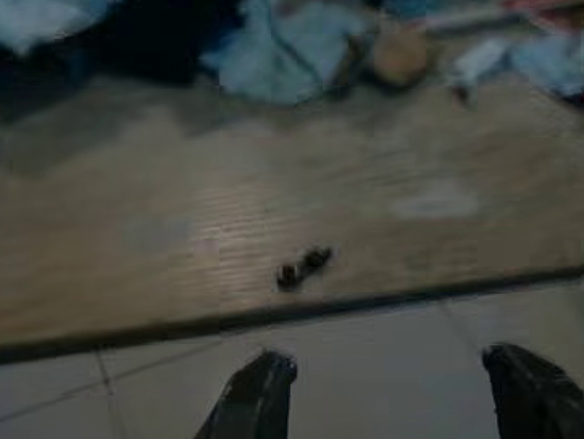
- measured depth of pixel x=10, y=338: 200 millimeters.
- measured depth of pixel x=583, y=196: 249 millimeters.
- measured depth of pixel x=297, y=150: 265 millimeters.
- measured depth of pixel x=400, y=280: 217 millimeters.
- measured depth of pixel x=204, y=254: 227 millimeters.
- measured depth of pixel x=397, y=262: 222 millimeters.
- camera range to pixel x=223, y=147: 266 millimeters.
- Euclidean distance pixel x=223, y=147 to pixel x=400, y=280: 94 millimeters.
